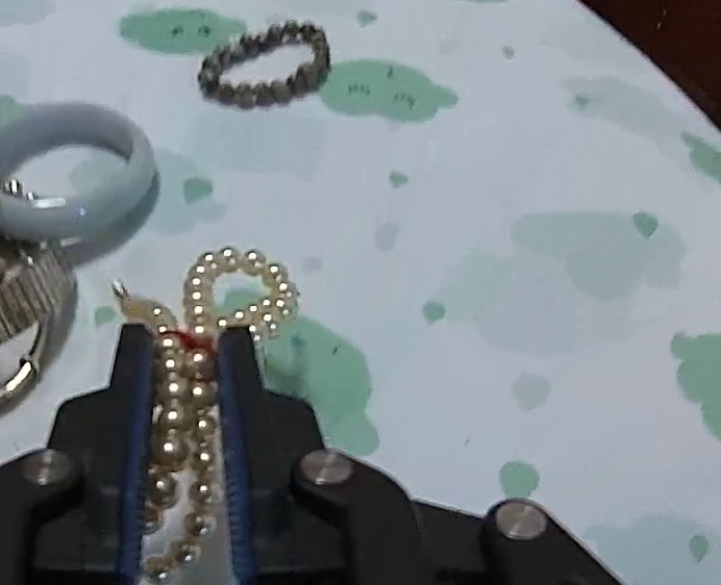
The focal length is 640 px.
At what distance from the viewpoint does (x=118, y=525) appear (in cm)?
7.2

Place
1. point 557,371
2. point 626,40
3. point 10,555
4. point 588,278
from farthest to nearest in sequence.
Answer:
point 626,40 → point 588,278 → point 557,371 → point 10,555

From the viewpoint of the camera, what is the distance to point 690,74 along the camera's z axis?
133.0 centimetres

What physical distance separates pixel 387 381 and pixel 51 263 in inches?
4.18

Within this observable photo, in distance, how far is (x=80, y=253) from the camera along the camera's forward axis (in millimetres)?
202

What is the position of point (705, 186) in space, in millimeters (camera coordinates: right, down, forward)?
(154, -37, 248)

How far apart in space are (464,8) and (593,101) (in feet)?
0.31

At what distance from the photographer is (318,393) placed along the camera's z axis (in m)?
0.18

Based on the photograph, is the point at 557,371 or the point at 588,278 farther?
the point at 588,278

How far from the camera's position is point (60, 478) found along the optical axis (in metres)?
0.07

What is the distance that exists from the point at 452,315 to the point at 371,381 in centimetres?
3.6

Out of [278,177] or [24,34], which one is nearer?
[278,177]

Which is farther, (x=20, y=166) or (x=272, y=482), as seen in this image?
(x=20, y=166)

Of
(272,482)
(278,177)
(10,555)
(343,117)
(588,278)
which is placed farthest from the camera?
(343,117)

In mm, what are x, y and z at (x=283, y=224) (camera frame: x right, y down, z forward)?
(-27, -24, 222)

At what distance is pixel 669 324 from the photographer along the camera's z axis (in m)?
0.20

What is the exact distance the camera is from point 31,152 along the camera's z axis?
0.23 metres

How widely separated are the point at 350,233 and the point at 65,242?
9.9 centimetres

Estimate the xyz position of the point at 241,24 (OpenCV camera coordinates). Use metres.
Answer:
(-0.057, -0.136, 0.301)

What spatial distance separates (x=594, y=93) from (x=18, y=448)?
0.28m

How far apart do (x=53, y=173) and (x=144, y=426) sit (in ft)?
0.57

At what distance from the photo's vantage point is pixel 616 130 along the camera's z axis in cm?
26.7

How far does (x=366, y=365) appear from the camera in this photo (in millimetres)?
190
